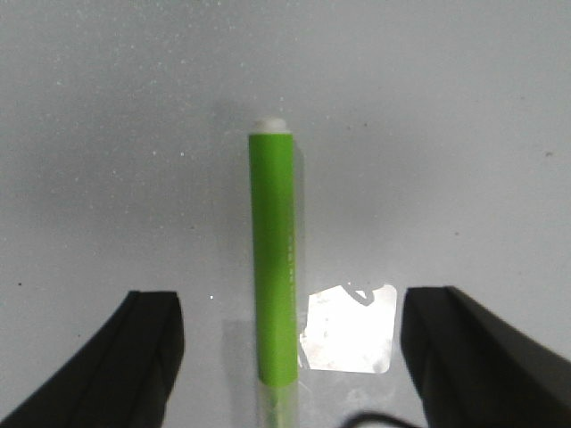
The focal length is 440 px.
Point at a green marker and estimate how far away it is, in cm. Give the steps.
Pixel: (270, 138)
Endpoints: (254, 273), (294, 272)
Span in the image = sqrt((294 - 254)**2 + (273 - 272)**2) = 40 px
Real span ~ 1.4 cm
Distance = focal length * real span / span in the image = 440 * 1.4 / 40 = 15.4 cm
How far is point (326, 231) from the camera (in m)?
0.167
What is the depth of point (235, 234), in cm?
16.7
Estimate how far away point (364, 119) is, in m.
0.162
